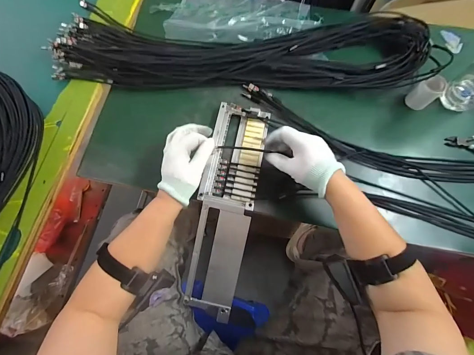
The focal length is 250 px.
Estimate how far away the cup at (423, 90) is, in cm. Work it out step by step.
Edges: (407, 106), (444, 78)
True size: about 9.1 cm
Apparent size = sqrt((444 - 407)^2 + (106 - 78)^2) = 46 px
Distance = focal length * true size / apparent size = 250 * 9.1 / 46 = 49.5 cm
